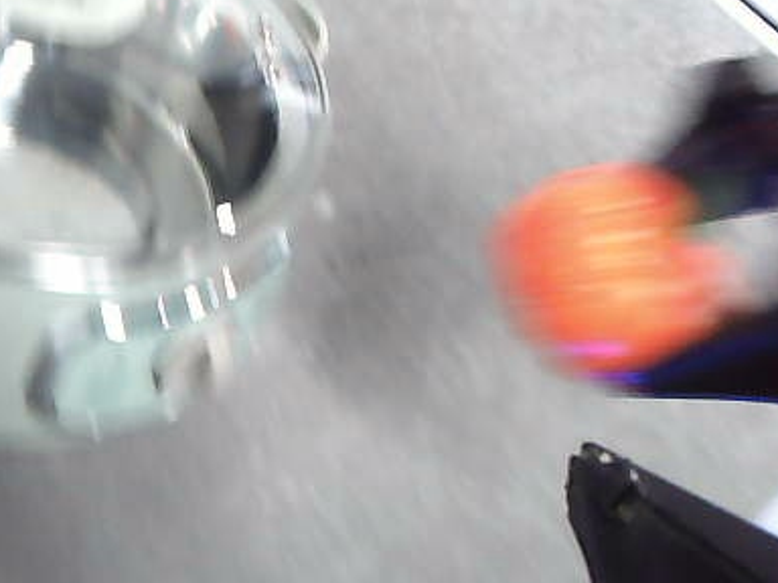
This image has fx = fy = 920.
If you had to point to where the held pumpkin is, would you point left or right of centre? -> Right.
Where would you grab the held pumpkin, its left or right side, to pull it in toward the middle of the image? -> Left.
